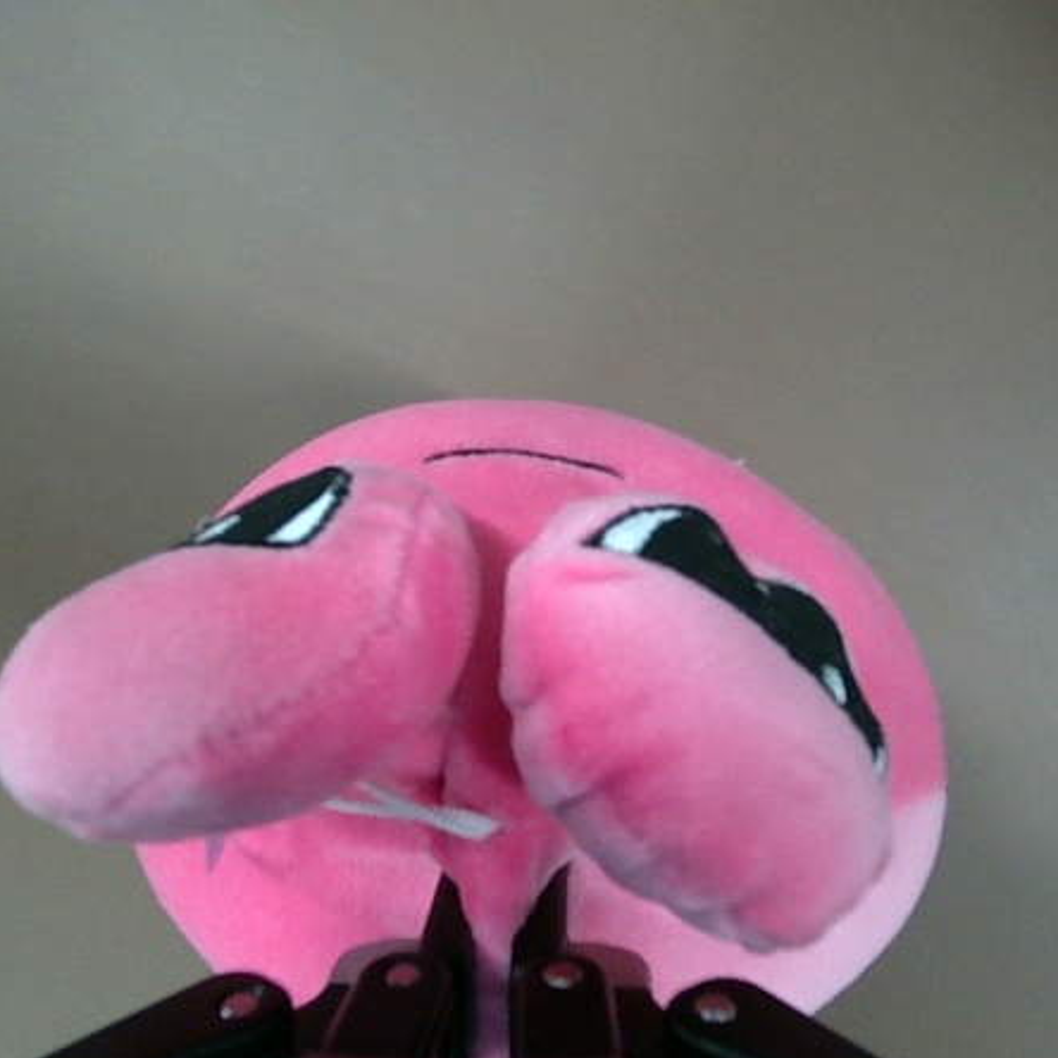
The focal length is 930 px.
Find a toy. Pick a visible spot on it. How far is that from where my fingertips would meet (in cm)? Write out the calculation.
Where the fingertips would meet: at (512, 911), depth ≈ 16.4 cm
Toy: at (484, 644), depth ≈ 12.9 cm
Forward = object depth − fingertip depth = 12.9 − 16.4 = -3.5 cm
Right of the fingertips ≈ -0.2 cm
Down from the fingertips ≈ -5.0 cm
Total distance = √(forward² + right² + down²) = √((-3.5)² + (-0.2)² + (-5.0)²) = 6.1 cm
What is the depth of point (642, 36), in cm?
29.7
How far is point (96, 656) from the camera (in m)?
0.106
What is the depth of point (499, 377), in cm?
31.5
